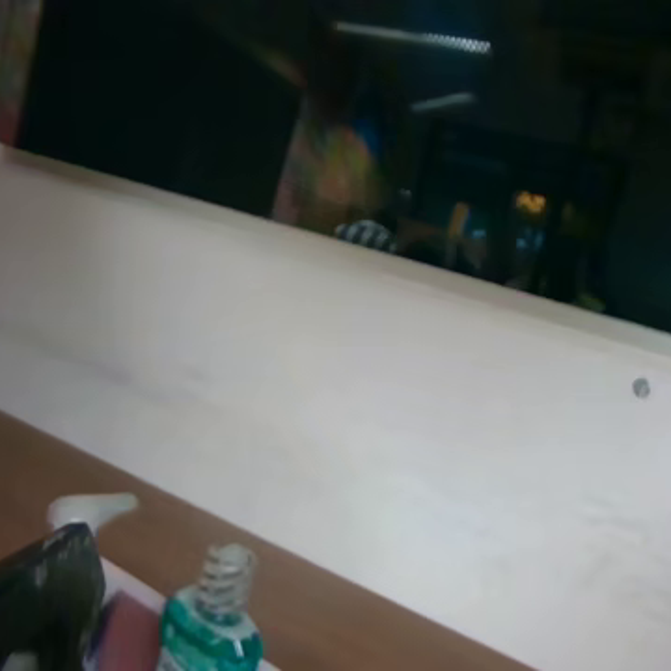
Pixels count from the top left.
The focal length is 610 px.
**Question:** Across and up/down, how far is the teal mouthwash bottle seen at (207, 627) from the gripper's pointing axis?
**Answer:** Left 11.9 cm, then down 25.9 cm

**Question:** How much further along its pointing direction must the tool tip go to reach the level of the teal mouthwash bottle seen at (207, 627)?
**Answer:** Around 19.9 cm

